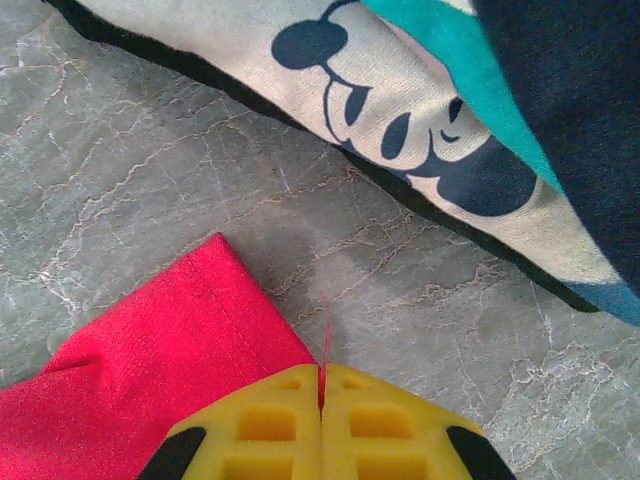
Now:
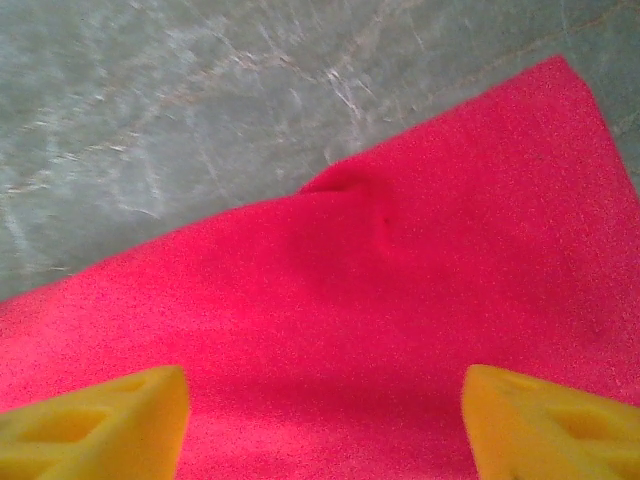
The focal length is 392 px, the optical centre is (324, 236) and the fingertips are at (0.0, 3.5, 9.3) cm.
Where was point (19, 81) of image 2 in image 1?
out of view
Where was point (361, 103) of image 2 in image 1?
[75, 296]
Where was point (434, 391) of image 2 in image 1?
out of view
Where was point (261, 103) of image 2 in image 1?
out of view
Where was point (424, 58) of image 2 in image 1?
[125, 252]
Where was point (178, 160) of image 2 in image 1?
out of view
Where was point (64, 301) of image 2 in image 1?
out of view
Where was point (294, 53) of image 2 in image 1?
[2, 260]
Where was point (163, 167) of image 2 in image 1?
out of view
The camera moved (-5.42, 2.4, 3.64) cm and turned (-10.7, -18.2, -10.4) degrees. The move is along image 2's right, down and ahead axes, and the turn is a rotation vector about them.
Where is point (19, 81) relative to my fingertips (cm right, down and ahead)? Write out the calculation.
In image 1: out of view, so can't triangulate
Estimated depth: about 15.1 cm
Right of the camera: about -11.9 cm
Down from the camera: about -6.0 cm
From the fingertips = (right, down, depth) - fingertips = (-11.9, -6.0, 15.1) - (0.0, 3.5, 9.3) = (-11.9, -9.5, 5.8) cm
Is that point where the fingertips would close? no
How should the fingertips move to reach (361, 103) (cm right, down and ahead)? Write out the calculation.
In image 1: (75, 296)
Lens distortion: small
Without the rotation = (75, 296) rotated by (10.7, 18.2, 10.4) degrees = (225, 190)
Disparity in x = 225 - 361 = -136 px
Pixels from centre = 225 - 324 = -99 px
Depth = (focal length * move right - pixels from centre * move ahead) / disparity = (392 * (-5.42) - (-99) * 3.64) / (-136) = (-2124.64 - (-360.36)) / (-136) = -1764.28 / (-136) = 13.0 cm
Right of the camera = (x - centre x) * depth / focal length = (361 - 324) * 13.0 / 392 = 1.2 cm
Down from the camera = (y - centre y) * depth / focal length = (103 - 236) * 13.0 / 392 = -4.4 cm
From the fingertips = (right, down, depth) - fingertips = (1.2, -4.4, 13.0) - (0.0, 3.5, 9.3) = (1.2, -7.9, 3.7) cm
Is that point where the fingertips would close? no
